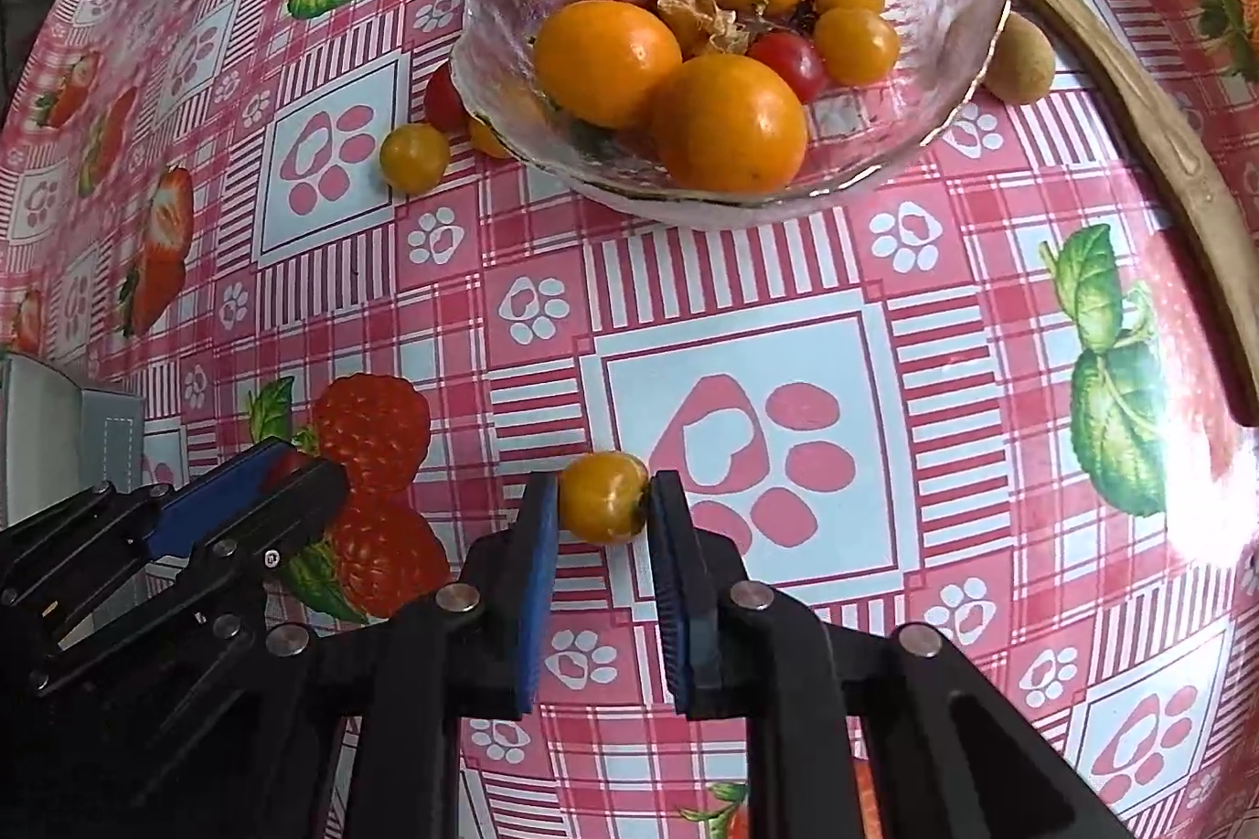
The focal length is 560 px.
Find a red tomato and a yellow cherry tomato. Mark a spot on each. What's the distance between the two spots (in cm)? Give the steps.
Red tomato: at (784, 52), depth ≈ 11.8 cm
Yellow cherry tomato: at (601, 490), depth ≈ 11.7 cm
Difference across the image ≈ 11.1 cm
Depth difference = 11.8 − 11.7 = 0.1 cm
Total distance = √(difference across the image² + depth difference²) = √(11.1² + 0.1²) = 11.1 cm
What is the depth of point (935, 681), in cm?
5.4
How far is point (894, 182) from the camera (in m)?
0.126
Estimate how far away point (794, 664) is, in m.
0.061
